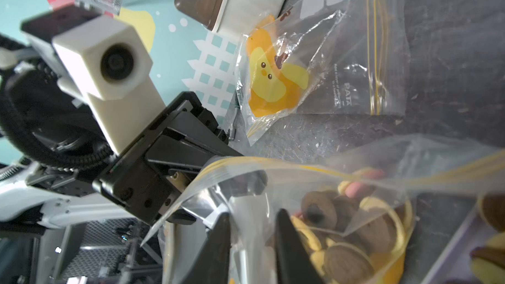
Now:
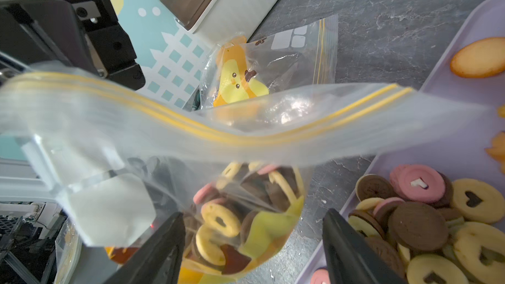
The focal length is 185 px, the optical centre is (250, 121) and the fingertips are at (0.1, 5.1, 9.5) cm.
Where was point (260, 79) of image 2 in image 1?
[295, 61]
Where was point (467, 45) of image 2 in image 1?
out of view
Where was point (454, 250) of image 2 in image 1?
out of view
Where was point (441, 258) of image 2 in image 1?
out of view
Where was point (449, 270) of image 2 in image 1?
out of view
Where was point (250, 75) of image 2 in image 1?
[281, 60]
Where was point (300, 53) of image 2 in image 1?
[342, 10]
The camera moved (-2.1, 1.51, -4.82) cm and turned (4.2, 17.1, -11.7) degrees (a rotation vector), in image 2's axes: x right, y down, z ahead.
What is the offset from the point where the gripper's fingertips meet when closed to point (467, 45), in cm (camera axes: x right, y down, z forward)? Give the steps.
Match in image 1: out of view, so can't triangulate
Depth by eye: about 18.5 cm
Right of the camera: about 21.8 cm
Down from the camera: about -7.1 cm
From the fingertips = (right, down, depth) - fingertips = (21.8, -7.1, 18.5) - (0.1, 5.1, 9.5) = (21.7, -12.2, 9.0) cm
Would closing now pinch that exact spot? no
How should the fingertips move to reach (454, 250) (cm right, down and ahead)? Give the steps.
Match in image 1: out of view, so can't triangulate
Depth by eye: about 12.2 cm
Right of the camera: about 13.4 cm
Down from the camera: about 7.9 cm
From the fingertips = (right, down, depth) - fingertips = (13.4, 7.9, 12.2) - (0.1, 5.1, 9.5) = (13.3, 2.8, 2.7) cm
Would closing now pinch that exact spot? no
